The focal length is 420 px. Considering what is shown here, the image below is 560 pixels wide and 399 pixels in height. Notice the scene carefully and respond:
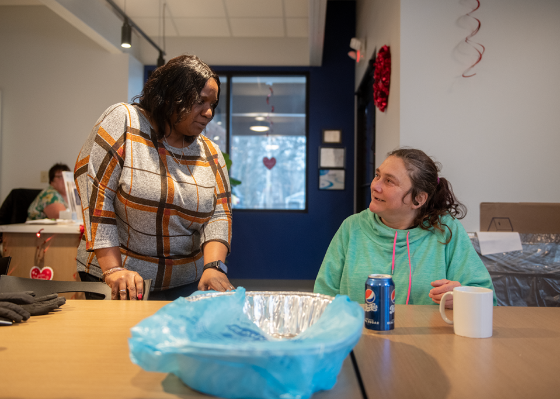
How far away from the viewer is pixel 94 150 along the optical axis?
1.27 metres

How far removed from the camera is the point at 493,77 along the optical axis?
2.17 metres

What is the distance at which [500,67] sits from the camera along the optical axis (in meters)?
2.17

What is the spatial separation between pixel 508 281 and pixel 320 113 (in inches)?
124

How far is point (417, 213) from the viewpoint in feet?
4.85

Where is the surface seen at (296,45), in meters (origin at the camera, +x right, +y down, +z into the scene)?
(0.19, -1.76, 4.77)

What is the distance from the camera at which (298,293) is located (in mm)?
887

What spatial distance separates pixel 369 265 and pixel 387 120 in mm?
1438

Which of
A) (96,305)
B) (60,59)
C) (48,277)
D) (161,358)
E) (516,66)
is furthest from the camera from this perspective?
(60,59)

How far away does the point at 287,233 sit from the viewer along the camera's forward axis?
4801 mm

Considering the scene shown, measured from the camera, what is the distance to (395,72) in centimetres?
231

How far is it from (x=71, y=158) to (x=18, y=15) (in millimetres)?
1723

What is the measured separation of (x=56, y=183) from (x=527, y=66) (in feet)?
12.7

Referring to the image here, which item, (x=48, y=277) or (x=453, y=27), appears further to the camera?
(x=48, y=277)

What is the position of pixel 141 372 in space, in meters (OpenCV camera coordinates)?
(-0.21, 0.27, 0.64)

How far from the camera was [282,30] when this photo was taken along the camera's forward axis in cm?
462

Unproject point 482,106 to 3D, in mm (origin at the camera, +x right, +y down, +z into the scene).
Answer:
(1061, -487, 2180)

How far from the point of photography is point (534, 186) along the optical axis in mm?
2189

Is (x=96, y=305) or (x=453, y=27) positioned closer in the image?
(x=96, y=305)

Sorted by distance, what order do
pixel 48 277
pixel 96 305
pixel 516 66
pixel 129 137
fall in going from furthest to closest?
pixel 48 277, pixel 516 66, pixel 129 137, pixel 96 305

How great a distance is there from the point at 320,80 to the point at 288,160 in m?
0.98

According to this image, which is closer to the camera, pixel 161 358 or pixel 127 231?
pixel 161 358

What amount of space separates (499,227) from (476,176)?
0.29 m
